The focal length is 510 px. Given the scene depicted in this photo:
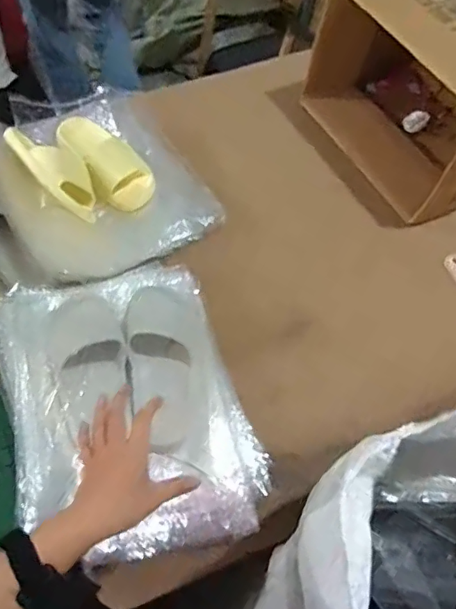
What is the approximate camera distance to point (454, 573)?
43.8 centimetres

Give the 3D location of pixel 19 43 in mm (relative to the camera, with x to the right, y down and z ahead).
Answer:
(-594, -718, 1489)

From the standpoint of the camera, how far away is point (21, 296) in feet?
2.628

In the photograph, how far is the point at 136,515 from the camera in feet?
1.425

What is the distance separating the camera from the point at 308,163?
110.1 cm

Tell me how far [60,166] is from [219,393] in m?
0.470

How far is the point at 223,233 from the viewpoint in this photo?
3.760ft

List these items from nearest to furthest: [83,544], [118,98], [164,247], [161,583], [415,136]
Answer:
[83,544]
[161,583]
[164,247]
[118,98]
[415,136]

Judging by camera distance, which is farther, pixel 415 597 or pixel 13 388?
pixel 13 388

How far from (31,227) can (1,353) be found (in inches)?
8.57

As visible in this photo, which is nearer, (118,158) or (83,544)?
(83,544)

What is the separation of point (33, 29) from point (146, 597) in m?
1.569

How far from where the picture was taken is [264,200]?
112.8 centimetres

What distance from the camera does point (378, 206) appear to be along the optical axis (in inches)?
43.78

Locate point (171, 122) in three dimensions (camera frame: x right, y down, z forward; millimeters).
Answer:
(-119, -351, 1066)

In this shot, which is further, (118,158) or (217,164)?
(217,164)

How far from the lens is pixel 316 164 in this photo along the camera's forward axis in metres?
1.097

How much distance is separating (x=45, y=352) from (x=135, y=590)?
0.350 m

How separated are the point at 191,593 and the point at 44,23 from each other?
159.1 cm

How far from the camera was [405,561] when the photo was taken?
0.445 m

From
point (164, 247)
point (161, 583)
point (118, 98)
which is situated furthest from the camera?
point (118, 98)

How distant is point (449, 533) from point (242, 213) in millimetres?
806

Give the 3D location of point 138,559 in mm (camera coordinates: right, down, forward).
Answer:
(-117, 331, 612)
